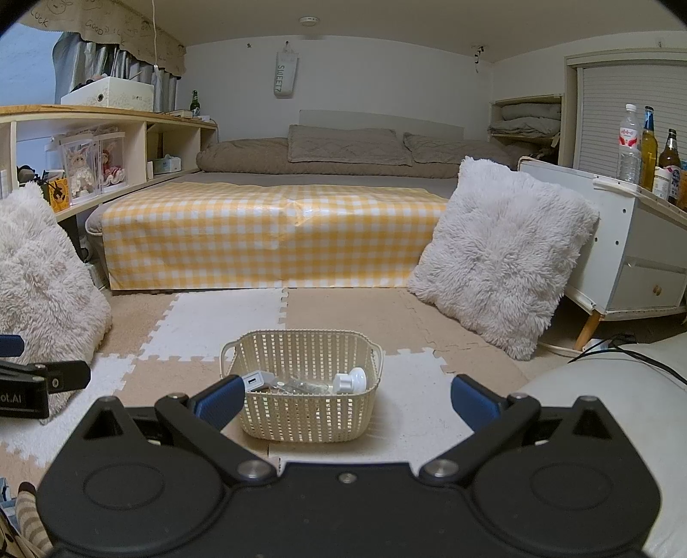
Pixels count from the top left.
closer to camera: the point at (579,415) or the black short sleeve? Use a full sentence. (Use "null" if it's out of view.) null
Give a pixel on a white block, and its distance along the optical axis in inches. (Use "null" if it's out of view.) (256,381), 16.4 inches
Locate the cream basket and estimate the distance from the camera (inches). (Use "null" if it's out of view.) (309,423), 13.9 inches
